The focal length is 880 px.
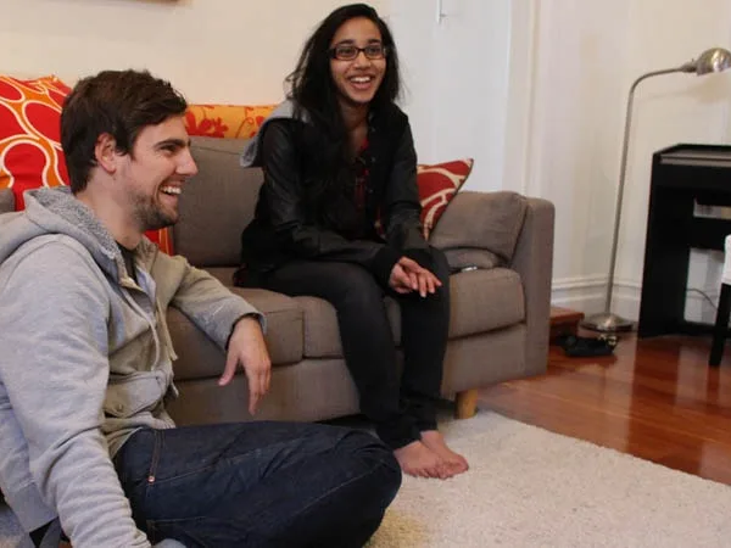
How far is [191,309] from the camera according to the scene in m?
1.66

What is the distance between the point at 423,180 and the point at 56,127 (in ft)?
3.28

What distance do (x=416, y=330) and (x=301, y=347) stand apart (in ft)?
0.93

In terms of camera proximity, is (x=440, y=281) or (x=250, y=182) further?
(x=250, y=182)

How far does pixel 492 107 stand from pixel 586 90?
0.46 meters

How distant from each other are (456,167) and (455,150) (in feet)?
3.64

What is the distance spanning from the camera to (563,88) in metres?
3.73

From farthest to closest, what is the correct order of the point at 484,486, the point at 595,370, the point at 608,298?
the point at 608,298, the point at 595,370, the point at 484,486

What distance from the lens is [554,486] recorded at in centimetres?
190

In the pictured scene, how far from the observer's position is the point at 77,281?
1173mm

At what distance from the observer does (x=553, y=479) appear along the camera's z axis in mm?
1950

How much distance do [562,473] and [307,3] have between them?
182cm

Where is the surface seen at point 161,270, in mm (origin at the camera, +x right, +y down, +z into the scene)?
(-370, -6, 1601)

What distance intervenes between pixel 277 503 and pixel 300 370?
0.68m

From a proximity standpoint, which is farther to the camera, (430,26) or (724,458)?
(430,26)

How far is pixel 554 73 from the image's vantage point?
3673 millimetres

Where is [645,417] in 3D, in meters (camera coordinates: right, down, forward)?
(0.80, 0.41, 2.50)

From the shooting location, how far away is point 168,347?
1.46 meters

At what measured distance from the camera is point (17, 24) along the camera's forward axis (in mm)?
2427

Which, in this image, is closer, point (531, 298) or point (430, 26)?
point (531, 298)

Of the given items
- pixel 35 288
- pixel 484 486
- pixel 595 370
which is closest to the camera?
pixel 35 288

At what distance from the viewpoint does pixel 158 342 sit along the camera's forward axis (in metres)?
1.39

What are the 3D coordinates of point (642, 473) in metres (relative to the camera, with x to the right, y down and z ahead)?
(0.63, 0.46, 2.01)
